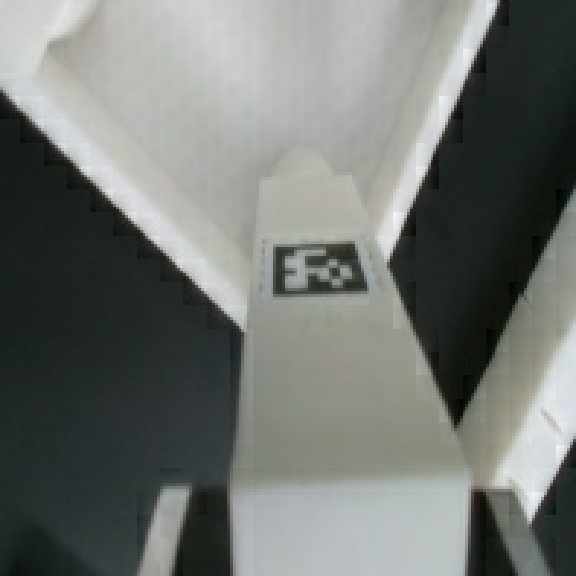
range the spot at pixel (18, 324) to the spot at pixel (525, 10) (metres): 0.216
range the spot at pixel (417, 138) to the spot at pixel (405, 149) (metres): 0.007
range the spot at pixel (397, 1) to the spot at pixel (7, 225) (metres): 0.160
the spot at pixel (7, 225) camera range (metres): 0.186
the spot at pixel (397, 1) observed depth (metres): 0.173
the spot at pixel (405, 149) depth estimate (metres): 0.168
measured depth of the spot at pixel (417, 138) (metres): 0.162
